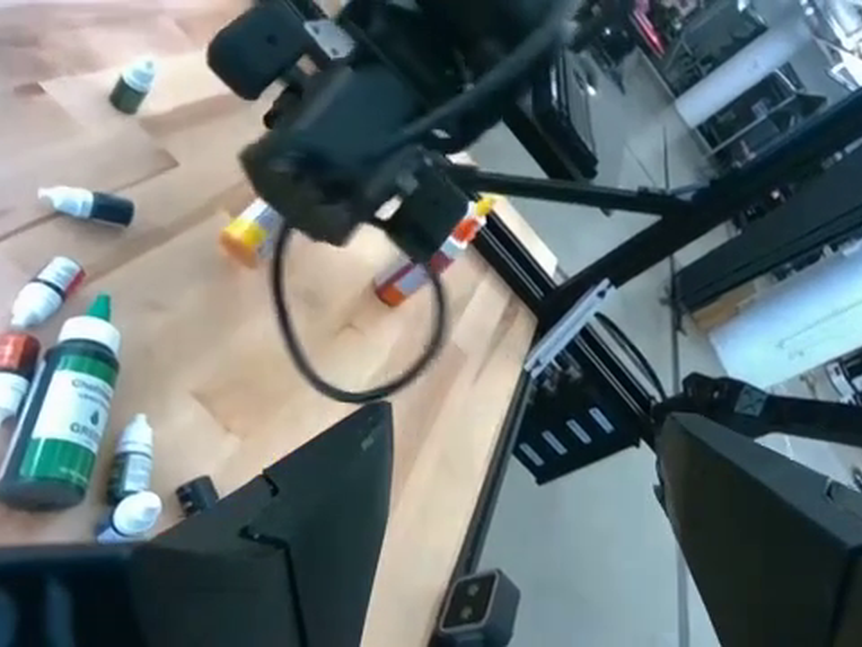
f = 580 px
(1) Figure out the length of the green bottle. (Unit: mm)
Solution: about 119 mm
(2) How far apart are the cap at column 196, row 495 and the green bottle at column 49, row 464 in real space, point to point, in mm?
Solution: about 77 mm
